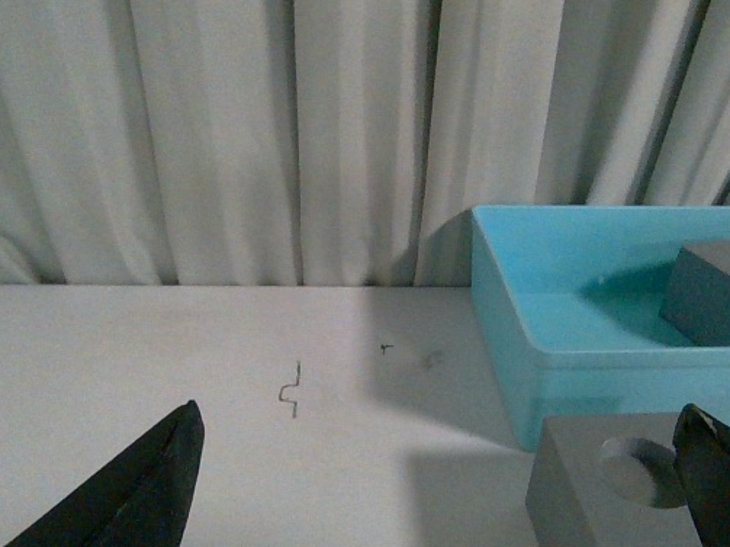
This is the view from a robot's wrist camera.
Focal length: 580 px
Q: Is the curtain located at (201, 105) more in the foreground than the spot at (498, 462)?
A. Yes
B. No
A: B
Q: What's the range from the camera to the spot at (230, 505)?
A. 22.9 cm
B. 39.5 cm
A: B
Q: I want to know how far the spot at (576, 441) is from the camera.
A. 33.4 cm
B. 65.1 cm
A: A
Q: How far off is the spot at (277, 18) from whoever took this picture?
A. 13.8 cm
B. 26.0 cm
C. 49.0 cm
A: C
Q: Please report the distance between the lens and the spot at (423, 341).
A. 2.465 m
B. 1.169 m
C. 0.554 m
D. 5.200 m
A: C
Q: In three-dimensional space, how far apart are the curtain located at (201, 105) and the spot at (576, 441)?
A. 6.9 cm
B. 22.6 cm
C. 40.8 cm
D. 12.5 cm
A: C
